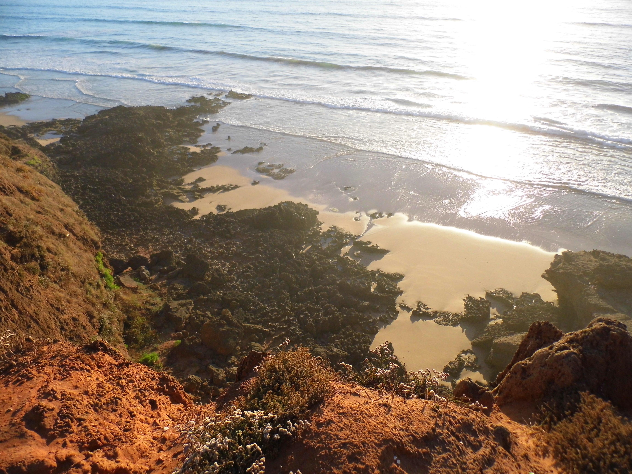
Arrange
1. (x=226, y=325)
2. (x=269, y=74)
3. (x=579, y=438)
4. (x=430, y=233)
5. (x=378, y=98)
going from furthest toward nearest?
(x=269, y=74)
(x=378, y=98)
(x=430, y=233)
(x=226, y=325)
(x=579, y=438)

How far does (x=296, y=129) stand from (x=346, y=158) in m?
3.60

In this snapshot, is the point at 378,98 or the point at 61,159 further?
the point at 378,98

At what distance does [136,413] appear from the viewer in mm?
4215

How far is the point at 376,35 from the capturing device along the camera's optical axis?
3350cm

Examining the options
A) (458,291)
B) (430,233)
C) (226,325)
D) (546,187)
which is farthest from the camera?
(546,187)

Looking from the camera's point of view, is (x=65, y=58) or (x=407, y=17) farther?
(x=407, y=17)

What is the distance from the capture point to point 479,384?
6406mm

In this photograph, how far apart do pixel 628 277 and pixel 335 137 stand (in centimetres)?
1087

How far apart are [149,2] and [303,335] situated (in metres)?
65.5

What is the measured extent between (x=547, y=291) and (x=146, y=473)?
737cm

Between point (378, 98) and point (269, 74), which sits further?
point (269, 74)

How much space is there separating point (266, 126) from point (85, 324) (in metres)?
12.5

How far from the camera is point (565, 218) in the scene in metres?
10.4

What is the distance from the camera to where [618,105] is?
17219 millimetres

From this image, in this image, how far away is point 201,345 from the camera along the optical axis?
6.81m

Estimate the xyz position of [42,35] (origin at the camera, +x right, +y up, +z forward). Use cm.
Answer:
(-2538, 1872, 3925)

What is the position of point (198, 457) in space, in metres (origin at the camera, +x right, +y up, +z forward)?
(-0.92, -1.72, 3.29)

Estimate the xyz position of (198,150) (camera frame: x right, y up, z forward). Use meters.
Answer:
(-4.05, 3.00, 14.60)

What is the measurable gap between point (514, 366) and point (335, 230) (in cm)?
591

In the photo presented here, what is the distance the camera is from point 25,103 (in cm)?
2075

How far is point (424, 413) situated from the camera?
3.88 metres

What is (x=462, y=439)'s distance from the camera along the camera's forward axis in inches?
142
